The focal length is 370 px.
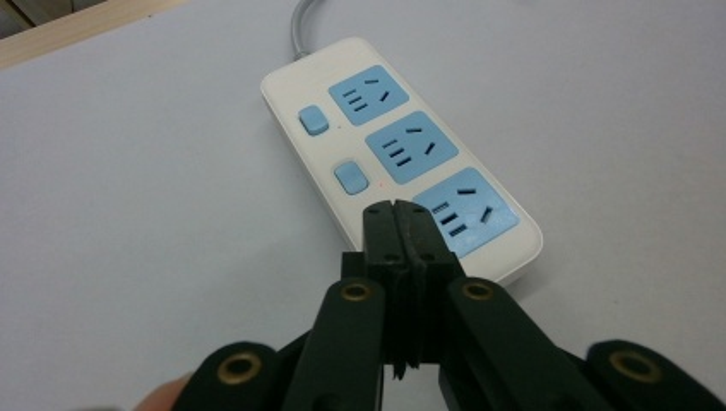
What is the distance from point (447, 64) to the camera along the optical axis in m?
0.25

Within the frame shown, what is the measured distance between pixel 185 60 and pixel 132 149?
86mm

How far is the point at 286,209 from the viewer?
20.6 centimetres

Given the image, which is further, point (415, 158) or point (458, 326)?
point (415, 158)

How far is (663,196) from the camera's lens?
188mm

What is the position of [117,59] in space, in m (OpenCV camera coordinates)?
(-0.195, -0.116, 0.292)

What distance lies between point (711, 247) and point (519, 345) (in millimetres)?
180

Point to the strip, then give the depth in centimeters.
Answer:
(398,154), 18.2 centimeters

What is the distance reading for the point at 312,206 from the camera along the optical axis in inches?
8.09

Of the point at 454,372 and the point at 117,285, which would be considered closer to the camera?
the point at 454,372

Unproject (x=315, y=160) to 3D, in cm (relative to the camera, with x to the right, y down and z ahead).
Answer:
(-2.3, -2.3, 18.4)

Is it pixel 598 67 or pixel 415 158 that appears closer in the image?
pixel 415 158

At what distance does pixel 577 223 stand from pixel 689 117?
0.333ft

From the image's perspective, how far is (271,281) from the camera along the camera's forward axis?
18.6 centimetres

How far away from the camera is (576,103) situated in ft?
0.73

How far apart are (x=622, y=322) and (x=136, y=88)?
13.06 inches

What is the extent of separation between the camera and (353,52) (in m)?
0.22

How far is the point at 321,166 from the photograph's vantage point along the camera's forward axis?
0.18m
